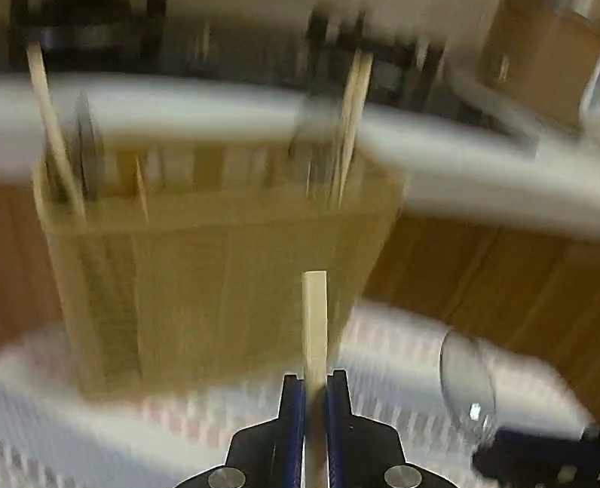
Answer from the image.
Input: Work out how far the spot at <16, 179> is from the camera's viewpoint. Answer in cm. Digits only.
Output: 33.0
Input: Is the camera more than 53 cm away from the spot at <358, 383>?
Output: no
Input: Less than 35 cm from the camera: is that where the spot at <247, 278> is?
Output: yes
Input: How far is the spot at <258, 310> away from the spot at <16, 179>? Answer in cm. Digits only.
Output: 24.3
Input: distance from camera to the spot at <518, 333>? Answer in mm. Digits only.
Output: 659
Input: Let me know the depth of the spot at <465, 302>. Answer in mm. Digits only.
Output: 575
